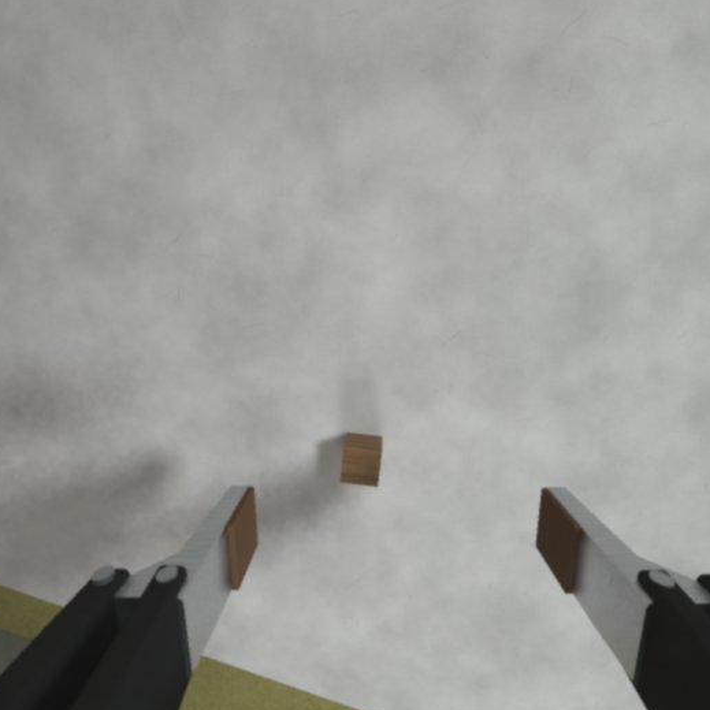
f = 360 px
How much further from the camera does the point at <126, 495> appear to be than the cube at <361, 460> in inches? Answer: about 1.5 inches
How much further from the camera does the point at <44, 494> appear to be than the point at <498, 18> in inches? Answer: about 2.5 inches
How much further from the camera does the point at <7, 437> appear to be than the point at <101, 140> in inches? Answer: about 1.3 inches
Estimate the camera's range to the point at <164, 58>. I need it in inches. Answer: about 7.7 inches
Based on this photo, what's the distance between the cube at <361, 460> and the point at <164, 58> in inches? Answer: about 9.5 inches
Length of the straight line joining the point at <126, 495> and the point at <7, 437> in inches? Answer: about 3.3 inches
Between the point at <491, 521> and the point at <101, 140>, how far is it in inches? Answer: about 12.6 inches
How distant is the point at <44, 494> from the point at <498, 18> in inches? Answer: about 15.2 inches
